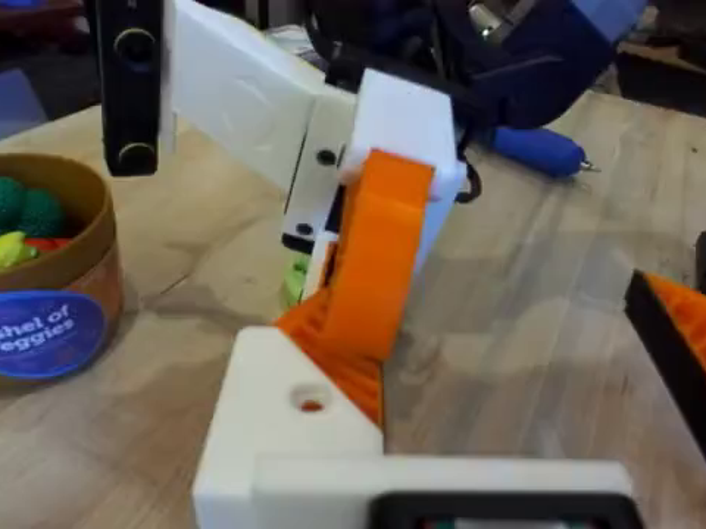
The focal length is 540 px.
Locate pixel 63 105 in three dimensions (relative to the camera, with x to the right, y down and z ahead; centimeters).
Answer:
(-142.6, -78.9, 273.4)

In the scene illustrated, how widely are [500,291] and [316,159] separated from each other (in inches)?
10.19

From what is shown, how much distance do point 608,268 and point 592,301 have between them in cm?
5.9

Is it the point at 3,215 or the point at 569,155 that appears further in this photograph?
the point at 569,155

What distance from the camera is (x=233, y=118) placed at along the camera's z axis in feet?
0.838

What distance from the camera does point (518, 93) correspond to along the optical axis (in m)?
0.304

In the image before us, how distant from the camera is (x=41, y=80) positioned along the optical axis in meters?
2.970

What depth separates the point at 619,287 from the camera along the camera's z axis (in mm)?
461

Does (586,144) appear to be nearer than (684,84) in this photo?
Yes

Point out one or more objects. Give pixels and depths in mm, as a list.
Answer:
- bucket (15, 331): 302 mm
- screwdriver (539, 147): 607 mm

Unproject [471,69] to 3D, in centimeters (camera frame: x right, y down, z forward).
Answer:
(6.8, -11.1, 30.3)

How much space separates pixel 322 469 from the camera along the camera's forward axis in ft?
0.279

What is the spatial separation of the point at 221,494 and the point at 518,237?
0.470 metres

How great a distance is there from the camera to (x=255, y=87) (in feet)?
0.794

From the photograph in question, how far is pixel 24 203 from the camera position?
1.155 ft

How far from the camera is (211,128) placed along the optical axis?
26.5 centimetres

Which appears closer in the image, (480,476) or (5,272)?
(480,476)

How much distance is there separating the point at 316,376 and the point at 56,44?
159.61 inches
